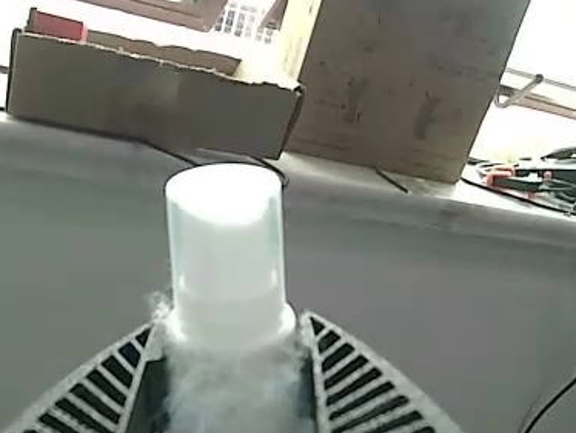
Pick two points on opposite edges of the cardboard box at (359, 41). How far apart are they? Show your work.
Physical span ≈ 19.2 cm
Endpoints: (286, 15), (495, 90)
Apparent span = √((495 − 286)² + (90 − 15)²) = 222 px
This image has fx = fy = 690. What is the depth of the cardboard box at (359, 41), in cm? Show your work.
Distance = focal length × physical span / apparent span = 690 × 19.2 / 222 = 59.7 cm
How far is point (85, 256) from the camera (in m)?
0.505
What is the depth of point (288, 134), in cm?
51.2
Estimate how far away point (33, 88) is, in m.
0.435
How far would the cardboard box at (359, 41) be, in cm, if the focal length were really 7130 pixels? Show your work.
Distance = focal length × physical span / apparent span = 7130 × 19.2 / 222 = 616.6 cm
